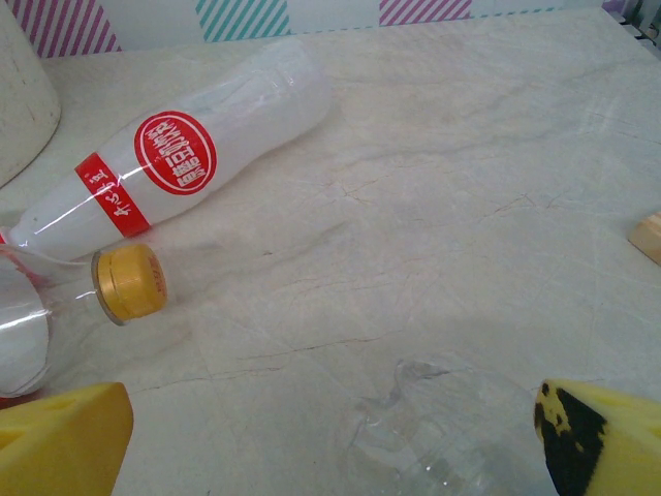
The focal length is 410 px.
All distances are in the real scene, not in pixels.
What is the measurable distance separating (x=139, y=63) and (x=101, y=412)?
372 mm

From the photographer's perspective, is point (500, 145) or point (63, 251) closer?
point (63, 251)

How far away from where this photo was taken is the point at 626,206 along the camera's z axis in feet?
0.70

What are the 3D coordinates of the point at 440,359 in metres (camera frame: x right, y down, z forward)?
(0.048, 0.046, 0.168)

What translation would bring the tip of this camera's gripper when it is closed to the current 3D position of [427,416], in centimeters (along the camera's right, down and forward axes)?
(3.7, 2.9, 6.2)

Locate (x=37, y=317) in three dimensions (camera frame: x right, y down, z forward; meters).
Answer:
(-0.114, 0.027, 0.159)

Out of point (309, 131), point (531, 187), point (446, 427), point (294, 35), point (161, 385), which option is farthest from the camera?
point (294, 35)

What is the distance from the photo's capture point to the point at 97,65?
371mm

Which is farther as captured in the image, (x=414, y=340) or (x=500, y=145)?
(x=500, y=145)

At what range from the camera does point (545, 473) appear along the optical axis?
0.456 ft

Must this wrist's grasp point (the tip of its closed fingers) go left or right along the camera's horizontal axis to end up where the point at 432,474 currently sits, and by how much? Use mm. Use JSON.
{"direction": "right", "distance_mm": 36}

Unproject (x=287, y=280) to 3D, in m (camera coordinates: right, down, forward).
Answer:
(-0.019, 0.015, 0.200)

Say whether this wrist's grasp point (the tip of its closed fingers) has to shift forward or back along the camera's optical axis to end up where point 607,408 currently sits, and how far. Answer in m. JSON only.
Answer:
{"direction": "back", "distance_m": 0.019}

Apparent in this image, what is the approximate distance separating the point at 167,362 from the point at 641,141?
0.29 meters

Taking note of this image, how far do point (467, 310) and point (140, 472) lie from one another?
147mm

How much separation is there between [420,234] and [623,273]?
9.4cm

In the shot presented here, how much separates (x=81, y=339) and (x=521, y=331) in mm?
192

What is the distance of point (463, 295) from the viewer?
18.7cm

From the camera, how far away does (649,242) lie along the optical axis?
192mm

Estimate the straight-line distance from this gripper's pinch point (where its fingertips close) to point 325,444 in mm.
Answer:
70

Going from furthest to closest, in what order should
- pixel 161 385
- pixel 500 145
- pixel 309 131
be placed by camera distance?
pixel 309 131, pixel 500 145, pixel 161 385

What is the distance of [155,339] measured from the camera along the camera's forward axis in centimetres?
18.6

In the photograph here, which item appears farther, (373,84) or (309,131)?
(373,84)

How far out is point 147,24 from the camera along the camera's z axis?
39.1 centimetres

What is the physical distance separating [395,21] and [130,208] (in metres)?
0.32

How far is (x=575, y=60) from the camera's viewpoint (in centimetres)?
30.9

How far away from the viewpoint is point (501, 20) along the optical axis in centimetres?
36.3
